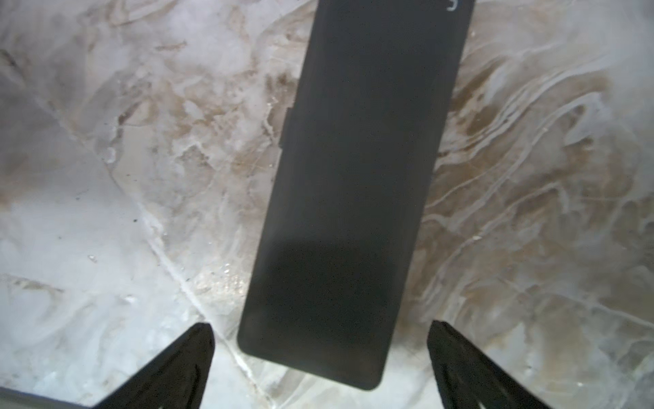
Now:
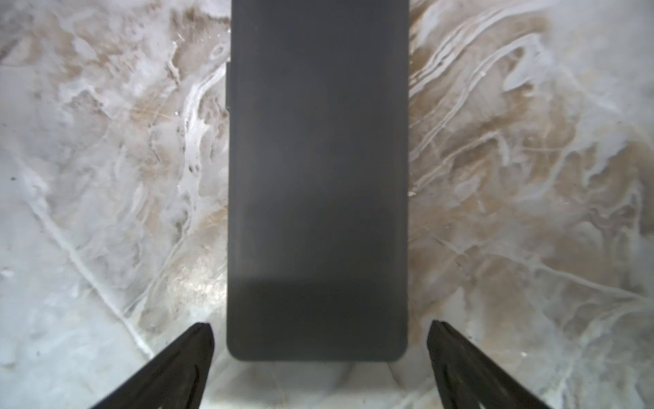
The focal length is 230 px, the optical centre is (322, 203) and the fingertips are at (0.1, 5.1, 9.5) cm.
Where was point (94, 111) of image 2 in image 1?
[201, 163]
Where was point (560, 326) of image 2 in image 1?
[614, 359]
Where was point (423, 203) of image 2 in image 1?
[488, 247]
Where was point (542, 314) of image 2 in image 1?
[598, 348]
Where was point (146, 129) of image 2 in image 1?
[245, 179]
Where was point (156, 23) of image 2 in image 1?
[253, 87]
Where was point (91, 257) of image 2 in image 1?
[199, 288]
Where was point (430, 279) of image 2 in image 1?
[493, 314]
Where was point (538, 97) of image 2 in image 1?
[597, 151]
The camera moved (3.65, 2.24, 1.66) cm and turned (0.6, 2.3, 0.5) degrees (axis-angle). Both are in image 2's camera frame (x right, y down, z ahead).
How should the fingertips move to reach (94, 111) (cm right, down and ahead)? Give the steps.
Match in image 1: (201, 163)
Lens distortion: small
With the camera's turn undone = (201, 163) rotated by (-0.6, -2.3, -0.5) degrees = (189, 166)
Parallax in x = 189 - 94 = 95 px
Pixels from centre = 189 - 322 = -133 px
Depth = (focal length * move right - pixels from centre * move ahead) / parallax = (230 * 3.65 - (-133) * 1.66) / 95 = (839.5 - (-220.78)) / 95 = 1060.28 / 95 = 11.2 cm
Right of the camera ~ -11.2 cm
Down from the camera ~ -4.2 cm
Offset = (right, down, depth) - fingertips = (-11.2, -4.2, 11.2) - (0.1, 5.1, 9.5) = (-11.3, -9.3, 1.7) cm
Between the fingers? no
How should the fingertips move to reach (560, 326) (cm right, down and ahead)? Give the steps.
Match in image 1: (614, 359)
Lens distortion: small
With the camera's turn undone = (614, 359) rotated by (-0.6, -2.3, -0.5) degrees = (594, 352)
Parallax in x = 594 - 560 = 34 px
Pixels from centre = 594 - 322 = 272 px
Depth = (focal length * move right - pixels from centre * move ahead) / parallax = (230 * 3.65 - 272 * 1.66) / 34 = (839.5 - 451.52) / 34 = 387.98 / 34 = 11.4 cm
Right of the camera ~ 11.9 cm
Down from the camera ~ 5.7 cm
Offset = (right, down, depth) - fingertips = (11.9, 5.7, 11.4) - (0.1, 5.1, 9.5) = (11.8, 0.6, 1.9) cm
Between the fingers? no
